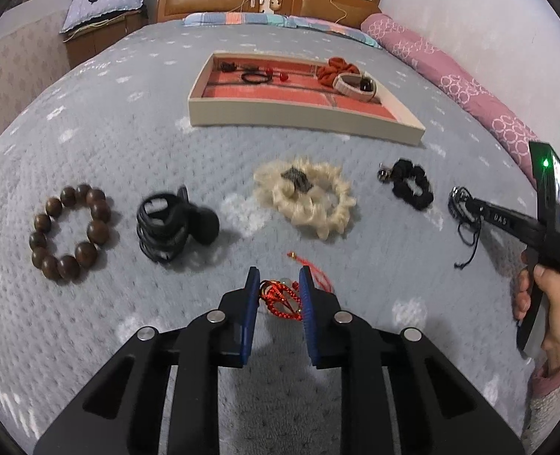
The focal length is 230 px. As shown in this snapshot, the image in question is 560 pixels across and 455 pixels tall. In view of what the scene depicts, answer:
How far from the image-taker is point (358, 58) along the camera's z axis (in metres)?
0.661

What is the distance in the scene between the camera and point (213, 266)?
0.148 m

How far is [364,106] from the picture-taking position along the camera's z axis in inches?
13.05

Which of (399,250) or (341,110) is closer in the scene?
(399,250)

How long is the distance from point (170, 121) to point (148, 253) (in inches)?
7.15

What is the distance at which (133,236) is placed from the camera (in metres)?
0.148

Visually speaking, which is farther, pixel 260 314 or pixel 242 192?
pixel 242 192

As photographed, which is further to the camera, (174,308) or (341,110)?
(341,110)

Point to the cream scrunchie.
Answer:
[309, 200]

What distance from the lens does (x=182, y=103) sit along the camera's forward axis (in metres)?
0.262

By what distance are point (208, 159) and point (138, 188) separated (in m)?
0.071

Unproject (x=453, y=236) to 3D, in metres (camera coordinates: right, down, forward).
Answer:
(0.190, 0.012, 0.200)

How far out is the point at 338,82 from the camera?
0.329m

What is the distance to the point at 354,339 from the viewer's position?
64mm

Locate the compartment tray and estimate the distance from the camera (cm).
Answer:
(301, 120), 24.5 cm

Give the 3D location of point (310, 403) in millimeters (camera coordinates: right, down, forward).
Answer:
(18, 104, 105)

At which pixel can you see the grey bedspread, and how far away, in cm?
(93, 137), 20.1 cm

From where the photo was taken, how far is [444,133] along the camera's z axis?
0.361 metres

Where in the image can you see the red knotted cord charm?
[282, 300]

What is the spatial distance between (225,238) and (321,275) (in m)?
0.072

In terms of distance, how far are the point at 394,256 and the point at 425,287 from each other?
4.0 cm
